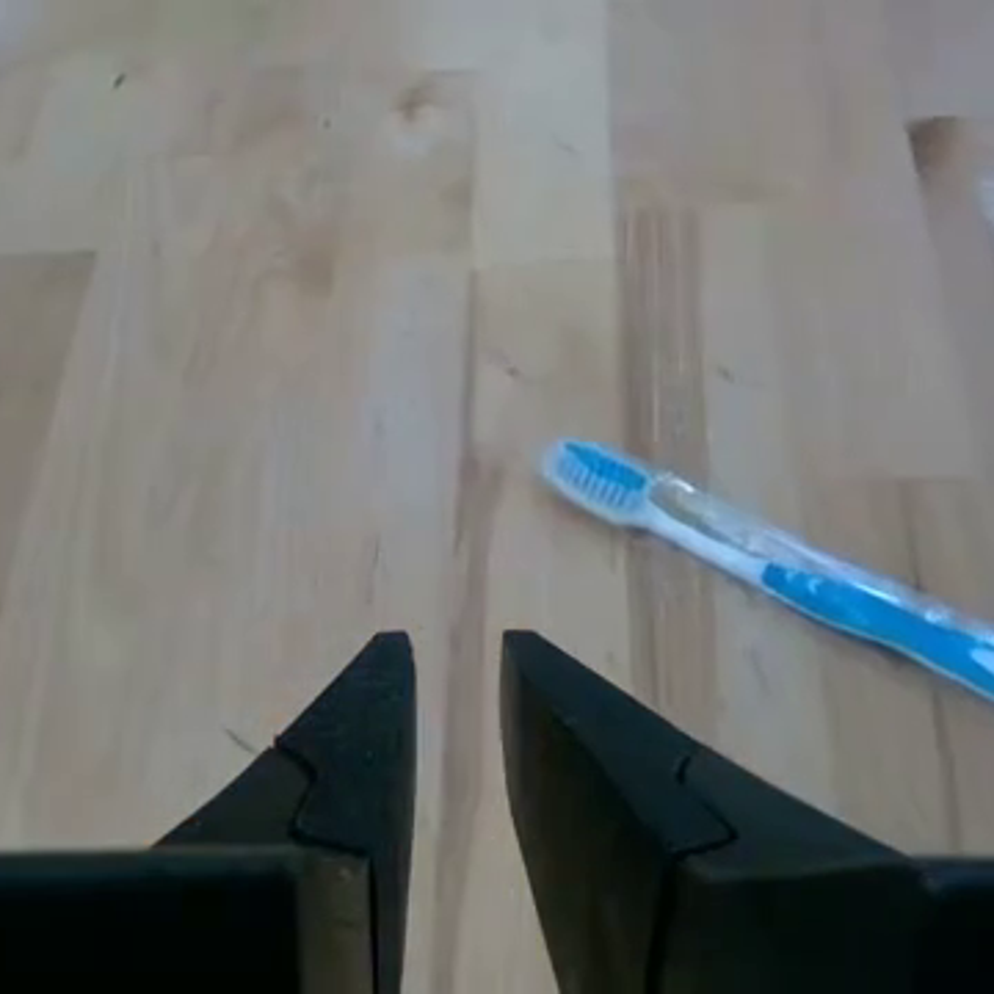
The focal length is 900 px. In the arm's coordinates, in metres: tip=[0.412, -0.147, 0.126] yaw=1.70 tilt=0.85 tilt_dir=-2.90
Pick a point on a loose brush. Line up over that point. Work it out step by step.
Loose brush: pixel (802, 578)
Spot straight below the gripper: (477, 829)
Offset right in the image ~ 0.088 m
Offset up in the image ~ 0.058 m
Image right, in the arm's axes = (cos(yaw), sin(yaw)) = (cos(1.70), sin(1.70)) = (-0.129, 0.992)
Image up, in the arm's axes = (-sin(yaw), cos(yaw)) = (-0.992, -0.129)
Move = offset right * image right + offset up * image up = 0.088 * (-0.129, 0.992) + 0.058 * (-0.992, -0.129) = (-0.069, 0.080) m
New position = tip + move = (0.412, -0.147) + (-0.069, 0.080) = (0.343, -0.067) m
Length of the move = sqrt((-0.069)**2 + 0.080**2) = 0.106 m
Lined up to begin with (within 0.02 m)? 0.106 >= 0.02, so no
